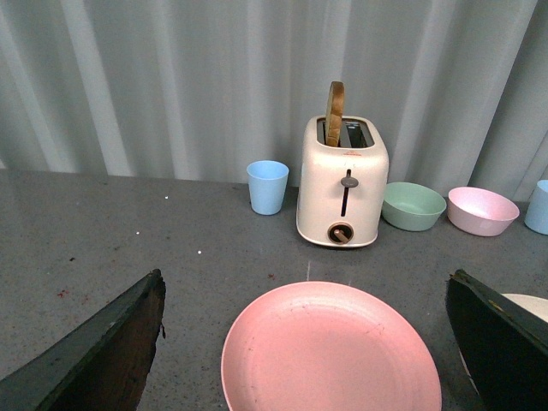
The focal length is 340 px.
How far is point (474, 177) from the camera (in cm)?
71.7
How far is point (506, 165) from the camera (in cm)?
66.8
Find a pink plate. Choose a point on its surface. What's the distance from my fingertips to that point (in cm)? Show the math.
Where the fingertips would meet: at (303, 282), depth ≈ 10.2 cm
Pink plate: at (312, 346), depth ≈ 40.3 cm
Ahead = object depth − fingertip depth = 40.3 − 10.2 = 30.1 cm
Right of the fingertips ≈ 3.8 cm
Down from the fingertips ≈ 13.9 cm
Straight-line distance = √(ahead² + right² + down²) = √(30.1² + 3.8² + 13.9²) = 33.4 cm
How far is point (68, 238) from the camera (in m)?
0.567
